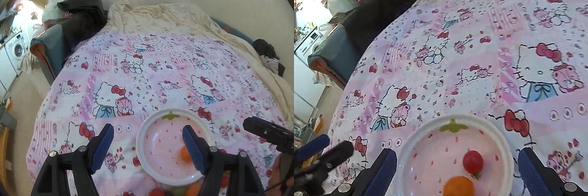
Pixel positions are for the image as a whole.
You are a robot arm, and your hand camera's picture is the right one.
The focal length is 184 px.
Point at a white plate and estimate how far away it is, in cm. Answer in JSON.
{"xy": [405, 166], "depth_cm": 29.8}
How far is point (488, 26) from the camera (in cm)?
43.6
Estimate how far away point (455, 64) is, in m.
0.41
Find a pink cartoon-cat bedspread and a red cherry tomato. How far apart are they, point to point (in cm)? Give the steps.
Pink cartoon-cat bedspread: pixel (568, 70), depth ≈ 26.4 cm
Red cherry tomato: pixel (473, 161), depth ≈ 24.9 cm
Offset in the image plane ≈ 21.3 cm
Depth offset = 26.4 − 24.9 = 1.5 cm
Straight-line distance = √(offset in the image plane² + depth offset²) = √(21.3² + 1.5²) = 21.4 cm
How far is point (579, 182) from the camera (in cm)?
17.8
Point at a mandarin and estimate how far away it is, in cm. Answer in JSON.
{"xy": [459, 191], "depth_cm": 22.3}
